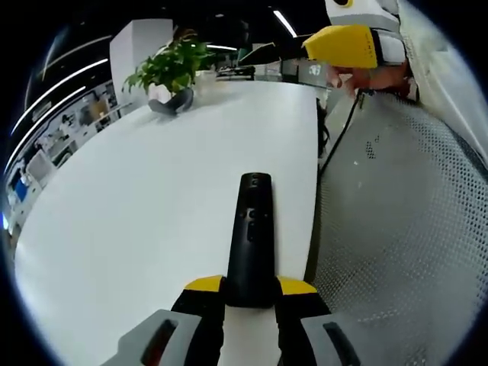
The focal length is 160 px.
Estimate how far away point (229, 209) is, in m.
0.181
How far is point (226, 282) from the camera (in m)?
0.101
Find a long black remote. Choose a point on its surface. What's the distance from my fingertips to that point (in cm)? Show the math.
Where the fingertips would meet: at (249, 258), depth ≈ 12.4 cm
Long black remote: at (249, 282), depth ≈ 9.9 cm
Ahead = object depth − fingertip depth = 9.9 − 12.4 = -2.5 cm
Right of the fingertips ≈ 0.1 cm
Down from the fingertips ≈ 0.9 cm
Total distance = √(ahead² + right² + down²) = √((-2.5)² + 0.1² + 0.9²) = 2.7 cm
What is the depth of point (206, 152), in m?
0.270
